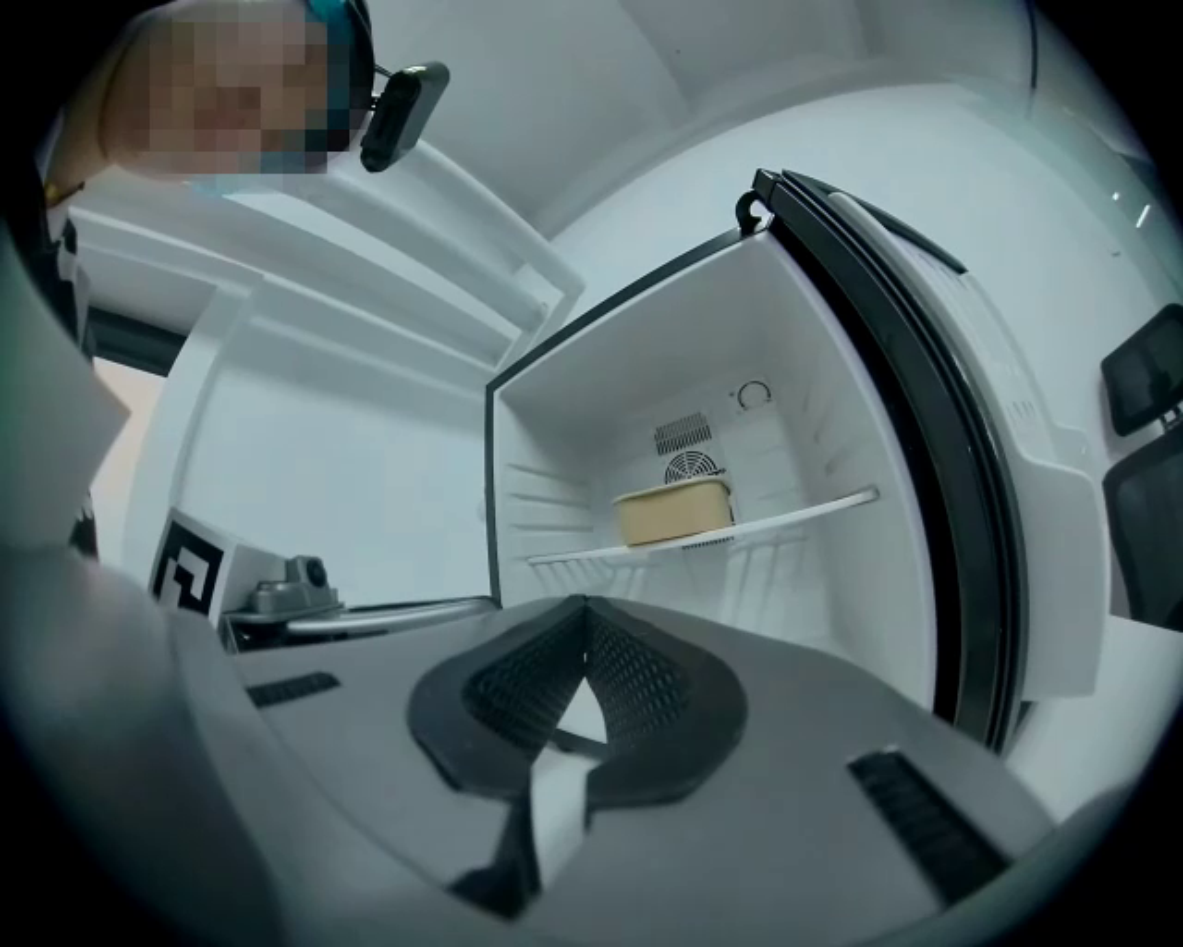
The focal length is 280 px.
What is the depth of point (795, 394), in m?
0.306
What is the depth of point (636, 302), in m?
0.263
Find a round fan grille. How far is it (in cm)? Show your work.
Position in the image: (688, 465)
Edges: (665, 470), (713, 460)
Apparent size = sqrt((713 - 665)^2 + (470 - 460)^2) = 49 px
True size ≈ 7.3 cm
Depth = focal length * true size / apparent size = 280 * 7.3 / 49 = 41.7 cm
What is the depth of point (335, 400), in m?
0.627
